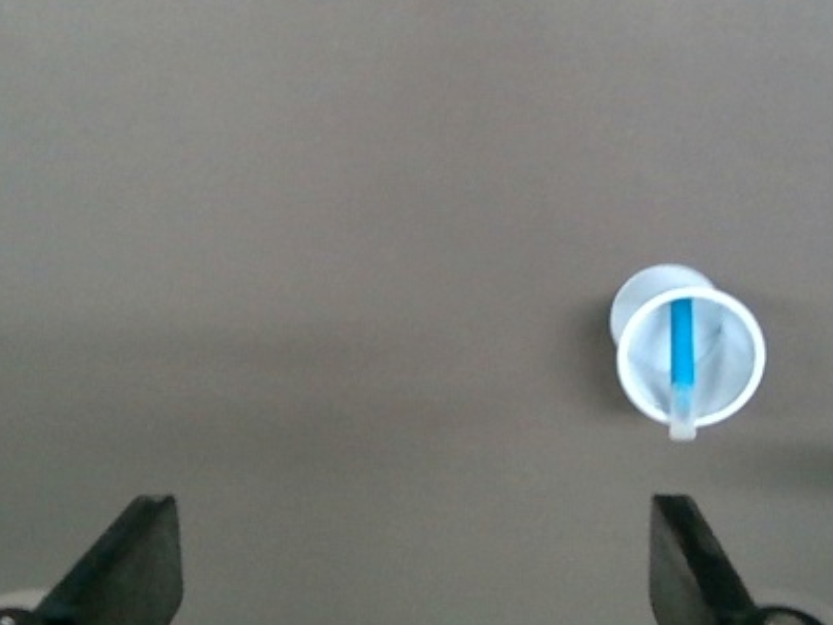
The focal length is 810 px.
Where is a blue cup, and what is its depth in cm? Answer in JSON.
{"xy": [734, 362], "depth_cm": 53.7}
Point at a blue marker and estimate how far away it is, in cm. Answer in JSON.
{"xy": [682, 345], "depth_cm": 51.8}
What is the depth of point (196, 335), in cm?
62.7
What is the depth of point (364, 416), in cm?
62.7
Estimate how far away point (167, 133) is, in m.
0.60
